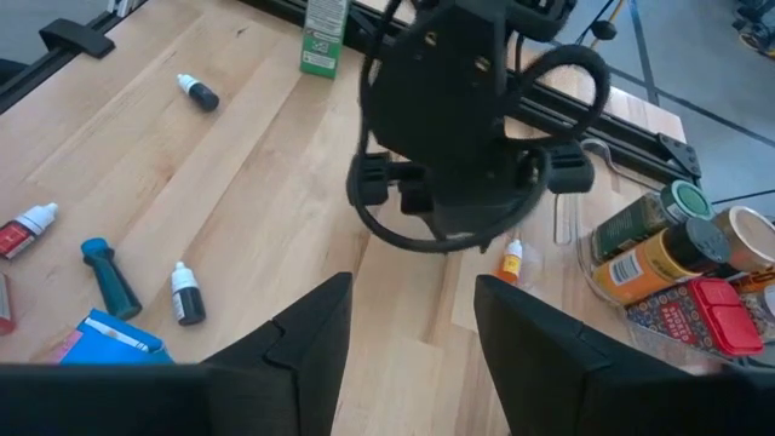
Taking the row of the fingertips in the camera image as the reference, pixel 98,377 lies below it.
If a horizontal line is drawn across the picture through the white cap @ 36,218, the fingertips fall below it.
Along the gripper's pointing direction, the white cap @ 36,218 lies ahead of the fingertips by 17.1 centimeters.
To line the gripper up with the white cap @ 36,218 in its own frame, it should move 26.6 centimeters left and 4.4 centimeters down.
